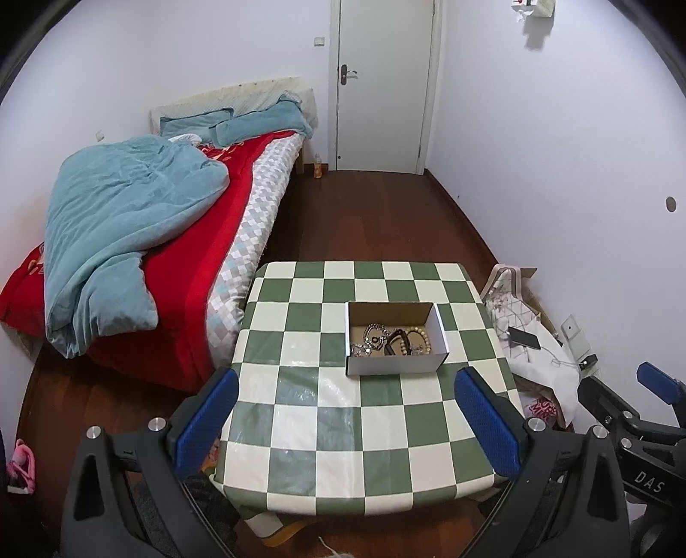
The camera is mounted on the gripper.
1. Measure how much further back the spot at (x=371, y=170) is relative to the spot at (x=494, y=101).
~129 cm
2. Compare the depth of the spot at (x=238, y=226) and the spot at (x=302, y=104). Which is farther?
the spot at (x=302, y=104)
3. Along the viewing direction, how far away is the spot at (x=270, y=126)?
~160 cm
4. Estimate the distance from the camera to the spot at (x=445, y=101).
~164 cm
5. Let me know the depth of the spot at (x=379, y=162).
~226 cm
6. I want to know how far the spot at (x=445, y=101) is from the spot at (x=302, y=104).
~117 cm
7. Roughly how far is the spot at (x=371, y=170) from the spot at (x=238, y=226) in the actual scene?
~193 cm
